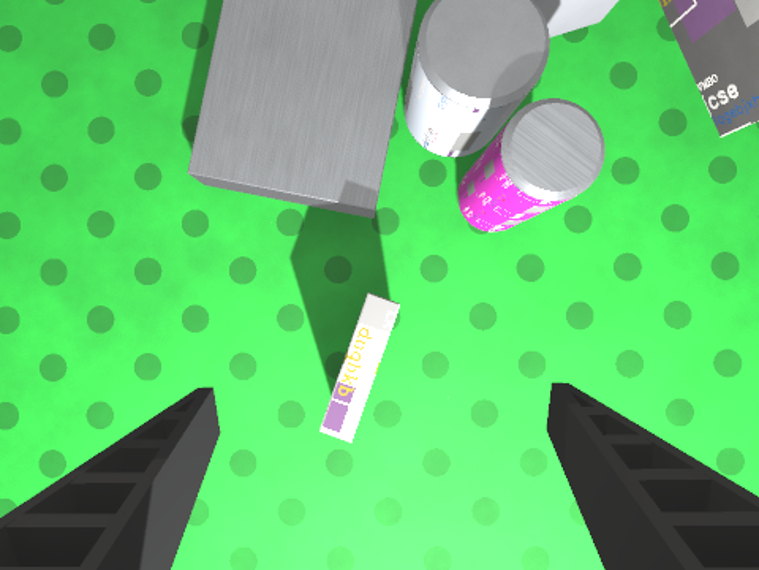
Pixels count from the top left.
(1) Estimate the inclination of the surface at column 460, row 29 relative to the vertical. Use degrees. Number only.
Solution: 90
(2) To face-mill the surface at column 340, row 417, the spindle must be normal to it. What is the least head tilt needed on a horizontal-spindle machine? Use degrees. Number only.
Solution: 90
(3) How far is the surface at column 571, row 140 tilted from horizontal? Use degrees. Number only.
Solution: 0
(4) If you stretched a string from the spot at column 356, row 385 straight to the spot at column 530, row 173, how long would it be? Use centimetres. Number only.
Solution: 14.5
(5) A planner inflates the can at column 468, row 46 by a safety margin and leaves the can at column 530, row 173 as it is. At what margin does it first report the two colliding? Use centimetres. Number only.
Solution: 1.0
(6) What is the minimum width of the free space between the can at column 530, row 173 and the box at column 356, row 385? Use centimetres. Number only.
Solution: 8.4
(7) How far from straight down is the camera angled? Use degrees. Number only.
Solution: 2
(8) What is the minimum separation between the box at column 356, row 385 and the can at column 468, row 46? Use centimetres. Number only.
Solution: 11.6
